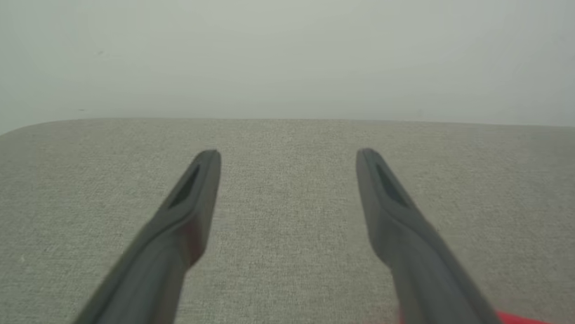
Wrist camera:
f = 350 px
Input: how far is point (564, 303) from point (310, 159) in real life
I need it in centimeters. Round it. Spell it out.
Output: Twenty-four centimetres.
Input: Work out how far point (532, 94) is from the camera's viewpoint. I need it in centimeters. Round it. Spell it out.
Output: Sixty-two centimetres.
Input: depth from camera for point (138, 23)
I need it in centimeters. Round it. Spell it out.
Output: Fifty-eight centimetres.
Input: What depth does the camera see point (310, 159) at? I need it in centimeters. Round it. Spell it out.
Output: Thirty-eight centimetres.
